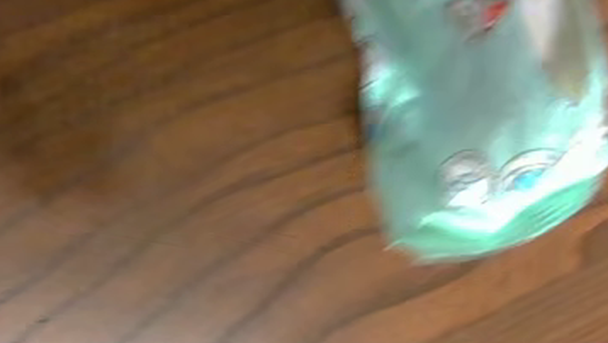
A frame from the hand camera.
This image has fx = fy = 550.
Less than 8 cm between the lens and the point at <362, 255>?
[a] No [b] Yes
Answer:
a
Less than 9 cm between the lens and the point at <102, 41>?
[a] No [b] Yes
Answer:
a
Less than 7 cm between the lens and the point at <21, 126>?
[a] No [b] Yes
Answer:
a
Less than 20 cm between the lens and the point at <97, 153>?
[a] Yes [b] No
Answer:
a
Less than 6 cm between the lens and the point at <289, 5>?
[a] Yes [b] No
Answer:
b
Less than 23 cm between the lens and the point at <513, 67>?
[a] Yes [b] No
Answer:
a
